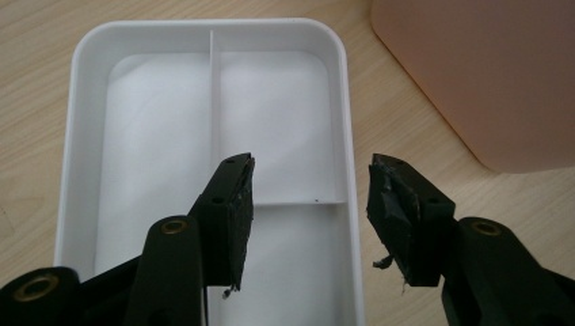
What is the depth value of the white divided tray at (87,136)?
a. 0.06 m
b. 0.18 m
c. 0.10 m
b.
Determine whether point (434,239) is located at a distance greater than 0.03 m from the camera.
a. No
b. Yes
b.
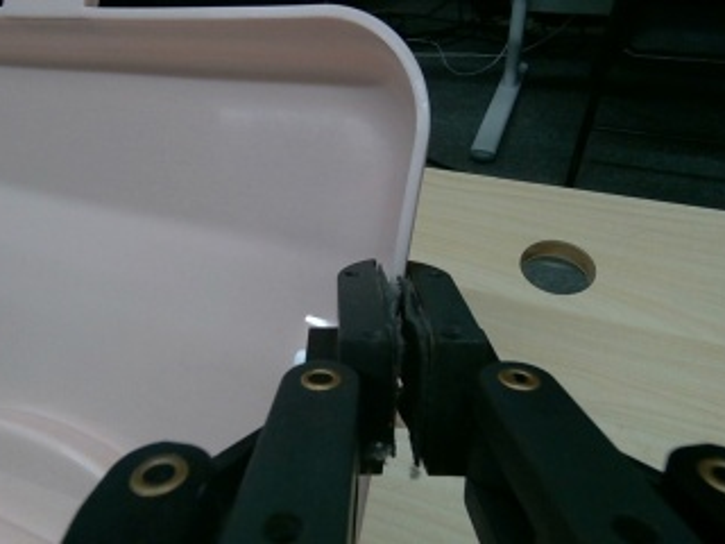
What is the depth value of the pink lid at (128,214)?
a. 0.16 m
b. 0.30 m
a.
Determine whether point (173,130) is located at a distance greater than 0.088 m from the camera.
a. Yes
b. No
a.
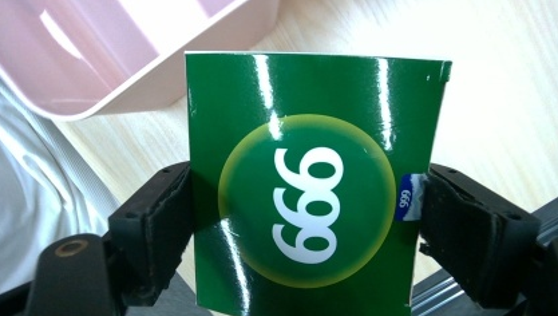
What is the depth value of the green box at (316,180)?
a. 0.15 m
b. 0.08 m
b.
Determine whether point (110,162) is located at a distance greater than 0.5 m from the camera.
a. No
b. Yes
a.
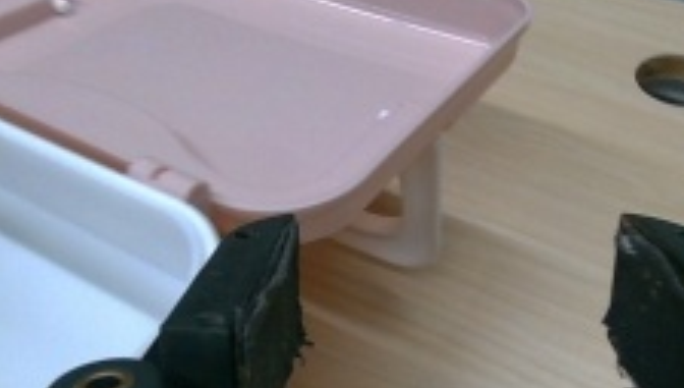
What is the depth value of point (538,365)?
a. 0.14 m
b. 0.84 m
c. 0.25 m
d. 0.46 m
c.
Determine whether point (367,87) is located at a distance greater than 0.58 m from the camera.
a. Yes
b. No
b.
